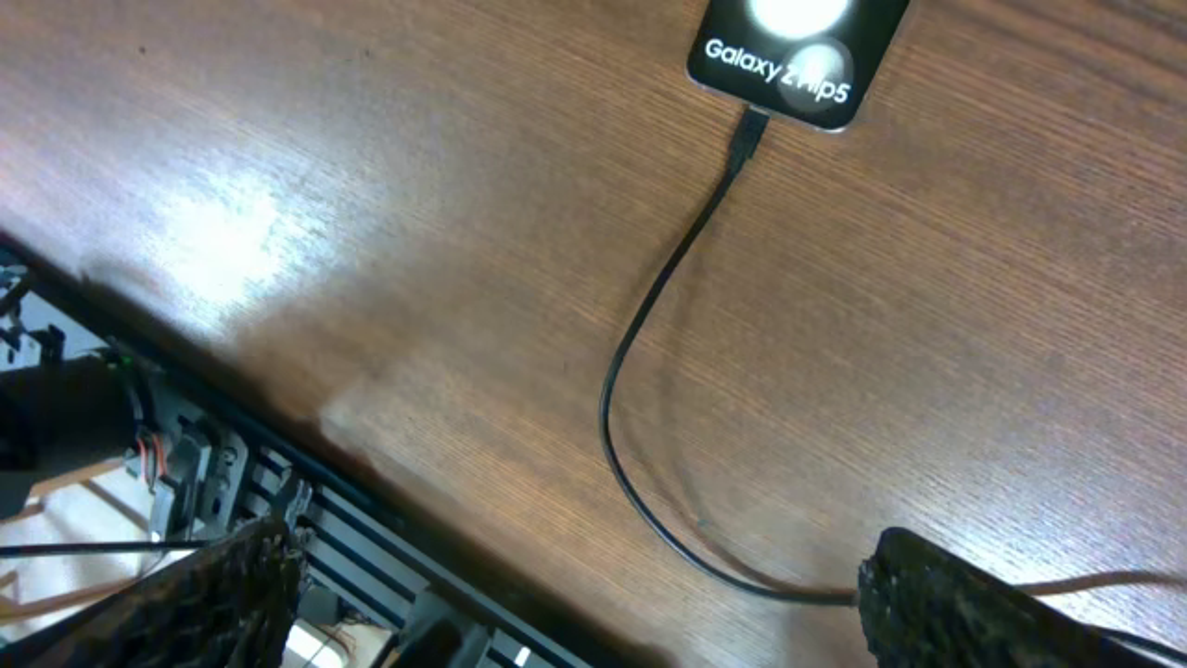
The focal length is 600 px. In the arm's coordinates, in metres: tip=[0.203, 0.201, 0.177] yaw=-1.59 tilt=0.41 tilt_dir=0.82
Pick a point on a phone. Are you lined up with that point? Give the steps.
Phone: at (789, 54)
Where the gripper would land: (717, 347)
Gap right in the picture ≈ 0.024 m
Gap up in the picture ≈ 0.119 m
Picture right, in the arm's axes = (cos(yaw), sin(yaw)) = (cos(-1.59), sin(-1.59)) = (-0.019, -1.000)
Picture up, in the arm's axes = (-sin(yaw), cos(yaw)) = (1.000, -0.019)
Move = gap right × picture right + gap up × picture up = 0.024 × (-0.019, -1.000) + 0.119 × (1.000, -0.019) = (0.119, -0.026) m
Goal = tip + move = (0.203, 0.201) + (0.119, -0.026) = (0.322, 0.175) m
Distance to move = √(0.119² + (-0.026)²) = 0.122 m
Lined up (within 0.02 m)? 0.122 ≥ 0.02, so no
